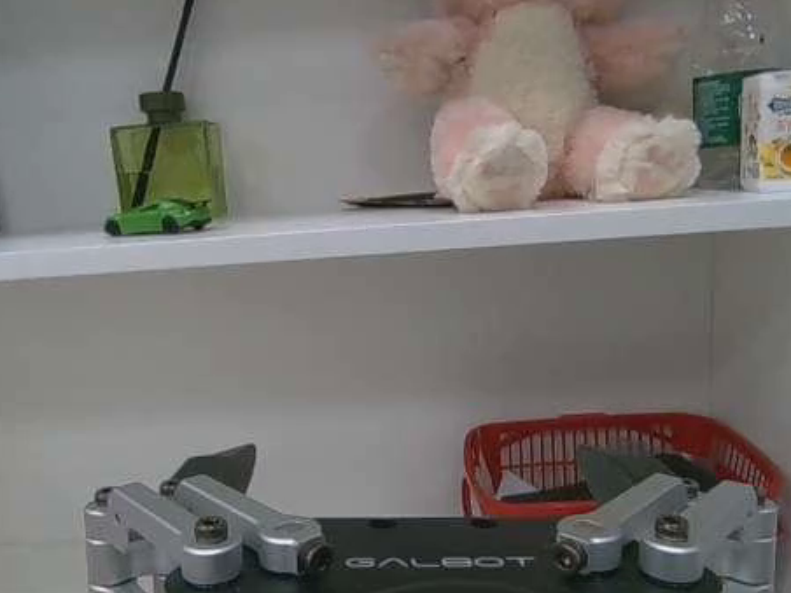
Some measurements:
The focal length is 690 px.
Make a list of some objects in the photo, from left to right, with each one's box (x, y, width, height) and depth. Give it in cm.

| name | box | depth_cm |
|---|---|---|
| green toy car | [105, 199, 107, 37] | 48.6 |
| green glass diffuser bottle | [110, 91, 118, 129] | 62.7 |
| red plastic basket | [462, 413, 324, 107] | 70.2 |

